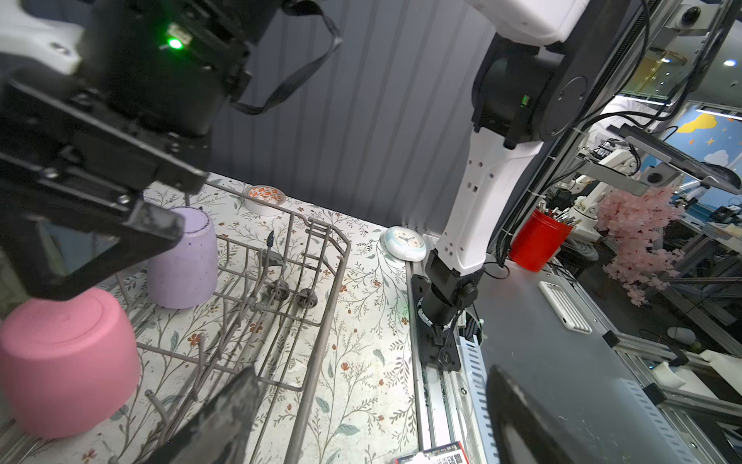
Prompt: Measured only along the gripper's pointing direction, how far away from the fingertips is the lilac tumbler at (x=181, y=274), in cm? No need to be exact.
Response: 19 cm

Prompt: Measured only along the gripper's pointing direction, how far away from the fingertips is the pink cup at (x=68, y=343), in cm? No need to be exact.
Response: 7 cm

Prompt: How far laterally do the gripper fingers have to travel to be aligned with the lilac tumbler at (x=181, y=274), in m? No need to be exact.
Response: Left by 0.22 m

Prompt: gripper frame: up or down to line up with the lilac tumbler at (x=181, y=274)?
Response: Down

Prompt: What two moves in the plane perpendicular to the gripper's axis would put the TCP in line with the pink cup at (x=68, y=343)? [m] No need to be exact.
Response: Left by 0.21 m / down by 0.06 m

